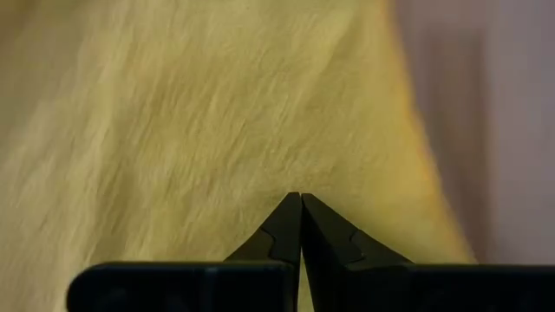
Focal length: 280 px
Prompt: Could you estimate how far the surface at (315, 176) is from the camera? Give it in centimeters.
Response: 11.6

Prompt: Is the surface at (69, 68) nearer the camera than the surface at (270, 243) is?
Response: no

Prompt: Camera-to-surface at (17, 224) range? Give it in centimeters.
Response: 10.6

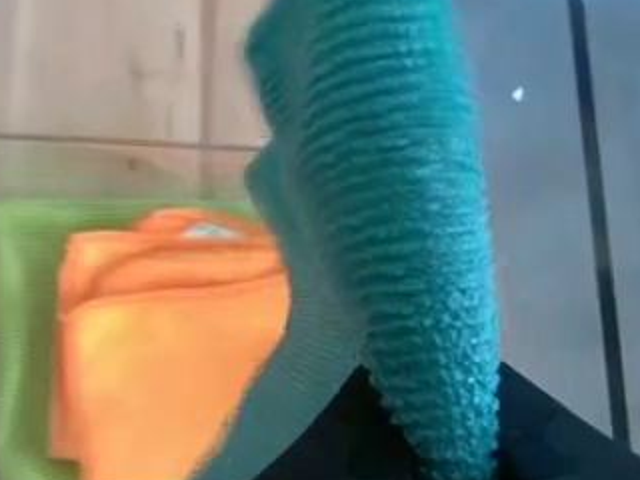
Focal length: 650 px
Prompt: Could you estimate how far the surface at (23, 365) is from the camera? Give it in centimeters.
Response: 26.5

Prompt: Is the surface at (183, 183) nearer the camera than the surface at (613, 61) is?
Response: yes

Prompt: Camera-to-surface at (601, 289) range? Give it in centimeters.
Response: 177.9

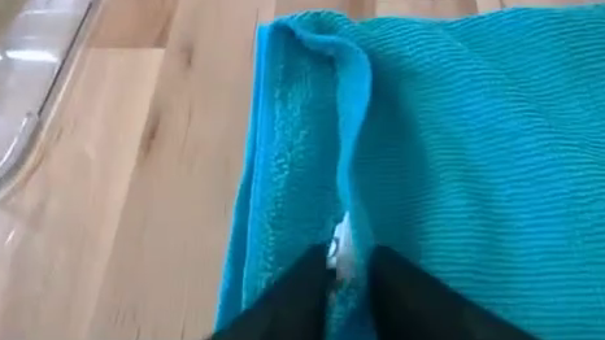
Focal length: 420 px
Prompt: Could you estimate how far the surface at (27, 170) is from the camera? Give it in centimeters.
Response: 15.7

Prompt: Is the surface at (207, 255) nearer the camera than the surface at (256, 87) is?
Response: yes

Prompt: Camera-to-surface at (157, 317) range? Give it in centimeters.
Response: 12.7

